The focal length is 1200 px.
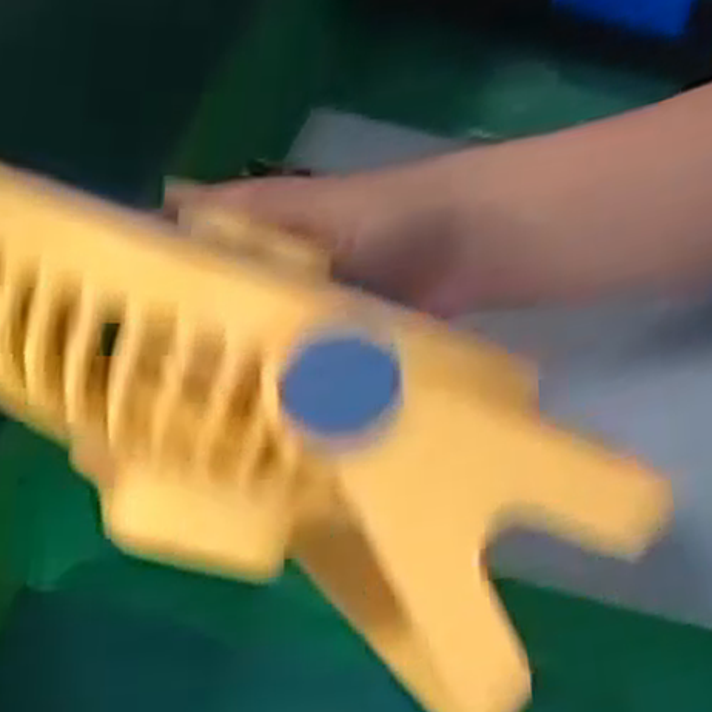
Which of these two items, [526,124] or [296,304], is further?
[526,124]

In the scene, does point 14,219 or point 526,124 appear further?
point 526,124

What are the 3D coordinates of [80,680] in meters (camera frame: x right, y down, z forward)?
(-0.101, 0.119, 0.457)

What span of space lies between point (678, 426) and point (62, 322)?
0.305 metres

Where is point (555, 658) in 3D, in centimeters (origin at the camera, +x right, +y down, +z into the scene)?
(6.8, 10.3, 41.5)

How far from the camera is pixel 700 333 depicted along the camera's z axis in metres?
0.468

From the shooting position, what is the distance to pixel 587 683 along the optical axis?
1.357 feet

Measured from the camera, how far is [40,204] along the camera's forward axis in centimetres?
24.0

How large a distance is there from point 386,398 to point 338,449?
1.4cm

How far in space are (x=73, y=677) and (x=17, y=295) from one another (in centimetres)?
25.0

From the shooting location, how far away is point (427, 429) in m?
0.252

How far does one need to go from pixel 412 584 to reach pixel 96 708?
0.239 m

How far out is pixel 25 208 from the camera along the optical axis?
0.793ft

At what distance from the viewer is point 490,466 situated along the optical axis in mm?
258

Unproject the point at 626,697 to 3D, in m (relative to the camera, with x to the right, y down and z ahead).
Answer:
(0.091, 0.114, 0.411)

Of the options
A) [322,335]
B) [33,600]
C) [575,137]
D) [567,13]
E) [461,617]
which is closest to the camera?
[322,335]

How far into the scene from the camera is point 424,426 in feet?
0.825

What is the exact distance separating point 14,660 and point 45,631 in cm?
1.4

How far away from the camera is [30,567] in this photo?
0.454m

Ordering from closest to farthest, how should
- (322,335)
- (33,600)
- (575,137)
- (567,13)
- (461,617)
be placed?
(322,335), (461,617), (575,137), (33,600), (567,13)

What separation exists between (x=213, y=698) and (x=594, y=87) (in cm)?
33.9

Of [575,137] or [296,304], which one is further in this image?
[575,137]

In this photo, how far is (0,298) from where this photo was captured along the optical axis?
0.247 meters
